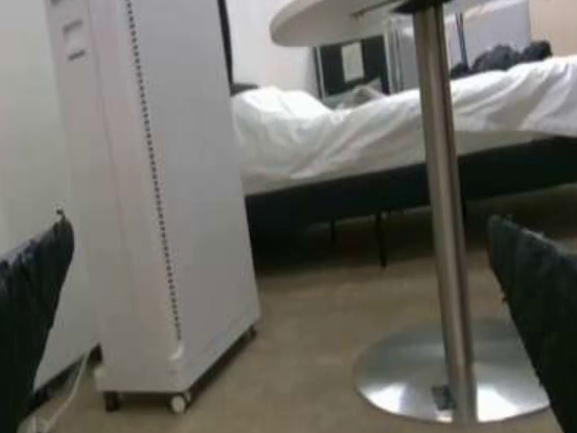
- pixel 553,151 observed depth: 1.93 m
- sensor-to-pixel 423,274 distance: 1.95 m
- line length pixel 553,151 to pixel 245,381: 1.31 m
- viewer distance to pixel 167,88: 1.29 m
